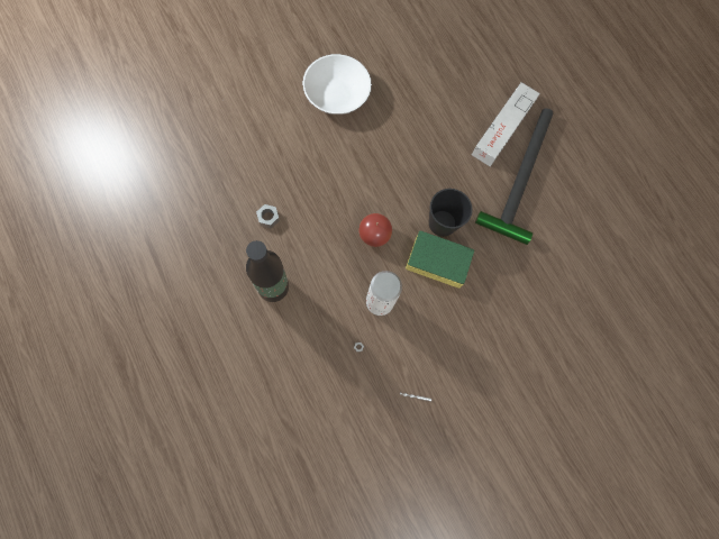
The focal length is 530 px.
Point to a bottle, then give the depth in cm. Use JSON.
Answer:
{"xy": [266, 272], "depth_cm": 84.1}

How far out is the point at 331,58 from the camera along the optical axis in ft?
3.632

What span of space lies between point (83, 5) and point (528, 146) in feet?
3.289

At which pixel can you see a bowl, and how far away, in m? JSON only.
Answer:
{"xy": [336, 84], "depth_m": 1.126}

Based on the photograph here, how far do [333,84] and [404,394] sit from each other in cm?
65.5

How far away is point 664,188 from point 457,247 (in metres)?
0.476

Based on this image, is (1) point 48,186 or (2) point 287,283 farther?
(1) point 48,186

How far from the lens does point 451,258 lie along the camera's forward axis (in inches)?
39.41

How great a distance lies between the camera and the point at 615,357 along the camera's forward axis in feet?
3.293

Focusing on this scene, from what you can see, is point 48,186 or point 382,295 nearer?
point 382,295

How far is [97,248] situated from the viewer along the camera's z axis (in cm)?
101.0

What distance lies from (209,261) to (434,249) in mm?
429

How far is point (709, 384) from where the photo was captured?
0.999 meters

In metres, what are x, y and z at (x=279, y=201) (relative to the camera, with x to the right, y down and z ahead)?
(-0.160, -0.135, 1.054)

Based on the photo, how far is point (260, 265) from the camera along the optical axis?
81.2 centimetres

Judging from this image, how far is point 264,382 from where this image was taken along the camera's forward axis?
0.960 meters

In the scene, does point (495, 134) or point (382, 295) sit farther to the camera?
point (495, 134)

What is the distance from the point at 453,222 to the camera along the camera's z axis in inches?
41.57

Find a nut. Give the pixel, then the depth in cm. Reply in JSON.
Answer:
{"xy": [263, 212], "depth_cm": 103.6}

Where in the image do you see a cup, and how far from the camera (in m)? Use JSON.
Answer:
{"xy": [448, 211], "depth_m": 1.058}

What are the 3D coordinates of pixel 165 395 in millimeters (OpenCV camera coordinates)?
(-345, 225, 945)
